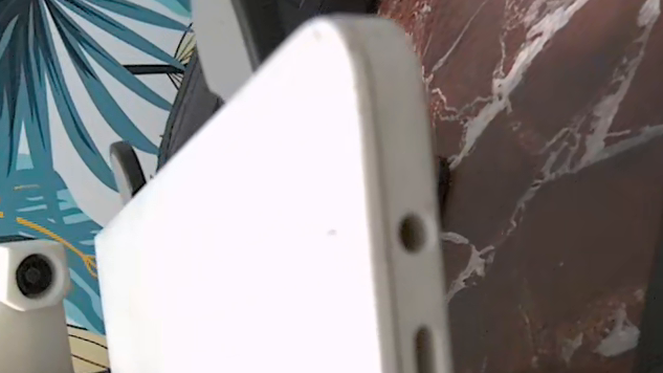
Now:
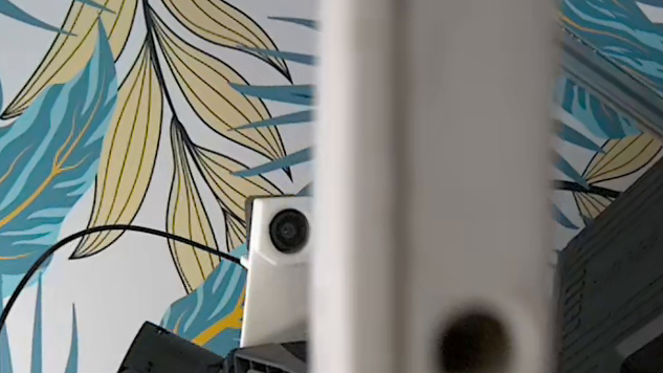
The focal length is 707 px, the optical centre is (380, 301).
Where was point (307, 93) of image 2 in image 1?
out of view
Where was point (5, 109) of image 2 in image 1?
out of view
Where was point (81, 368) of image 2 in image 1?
out of view
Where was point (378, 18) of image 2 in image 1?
moved
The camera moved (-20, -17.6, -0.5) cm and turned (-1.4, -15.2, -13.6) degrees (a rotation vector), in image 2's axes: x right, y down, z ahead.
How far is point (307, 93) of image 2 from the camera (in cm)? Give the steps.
In image 1: out of view, so can't triangulate
Depth by eye ≈ 81.4 cm
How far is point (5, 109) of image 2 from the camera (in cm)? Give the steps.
In image 1: out of view, so can't triangulate
Depth by eye ≈ 74.8 cm
